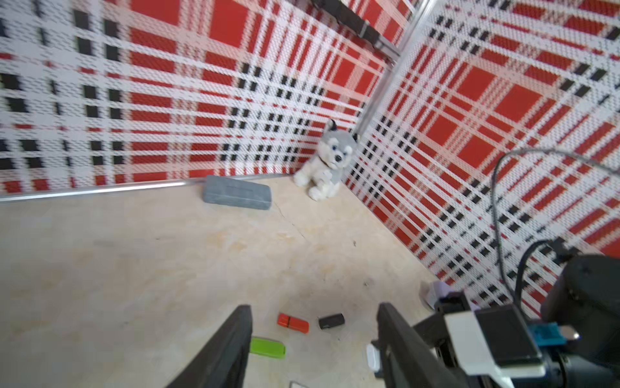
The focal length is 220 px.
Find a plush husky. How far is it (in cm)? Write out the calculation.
Pixel: (321, 170)
Edge pixels: (308, 195), (347, 132)
Span in the image = sqrt((347 - 308)^2 + (195 - 132)^2) = 74 px
Physical span ≈ 21.9 cm
Depth = focal length * physical span / span in the image = 220 * 21.9 / 74 = 65.1 cm
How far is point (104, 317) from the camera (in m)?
0.297
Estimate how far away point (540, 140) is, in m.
0.552
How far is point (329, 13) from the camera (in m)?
0.485
